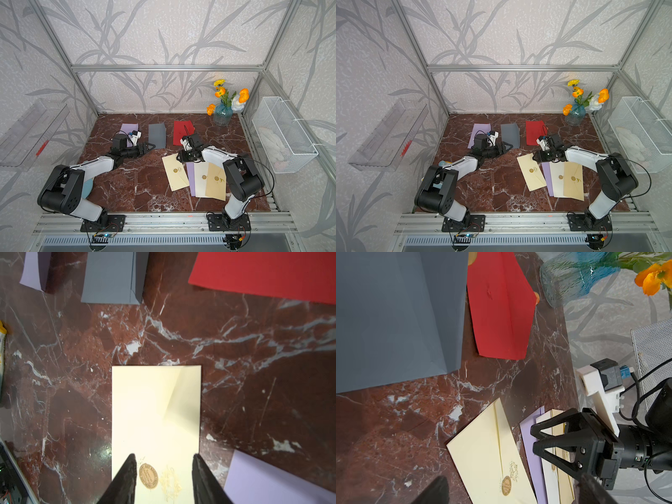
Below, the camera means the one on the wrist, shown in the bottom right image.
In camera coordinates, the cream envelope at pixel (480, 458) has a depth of 0.234 metres.
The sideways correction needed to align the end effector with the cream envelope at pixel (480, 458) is 0.043 metres left.
